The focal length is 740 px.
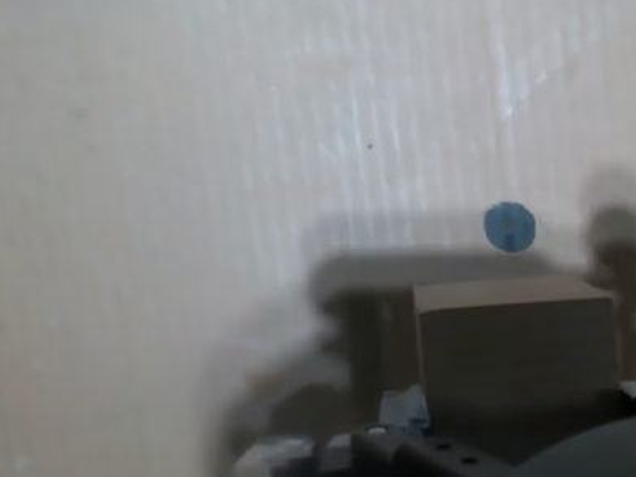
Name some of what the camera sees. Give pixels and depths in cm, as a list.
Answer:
- cardboard [99, 181]: 31.0 cm
- light-tan wooden block [517, 345]: 16.7 cm

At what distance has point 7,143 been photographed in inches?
12.18

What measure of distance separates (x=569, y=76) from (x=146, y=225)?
7.24 inches

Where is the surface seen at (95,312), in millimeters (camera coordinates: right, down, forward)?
(-90, 30, 314)

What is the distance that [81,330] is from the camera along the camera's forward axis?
1.035ft

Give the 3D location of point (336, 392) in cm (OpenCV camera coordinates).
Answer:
(0.8, 6.5, 31.5)

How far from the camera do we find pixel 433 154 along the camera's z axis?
30.4cm

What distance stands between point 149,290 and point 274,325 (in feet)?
0.173

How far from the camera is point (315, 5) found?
301 mm

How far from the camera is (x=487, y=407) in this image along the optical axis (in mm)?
168

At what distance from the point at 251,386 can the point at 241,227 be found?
6.7 centimetres

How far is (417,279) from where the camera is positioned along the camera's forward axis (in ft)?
1.014

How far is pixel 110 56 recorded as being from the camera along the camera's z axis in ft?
1.001

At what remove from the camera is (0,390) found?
12.56 inches

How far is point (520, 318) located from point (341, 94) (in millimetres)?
161
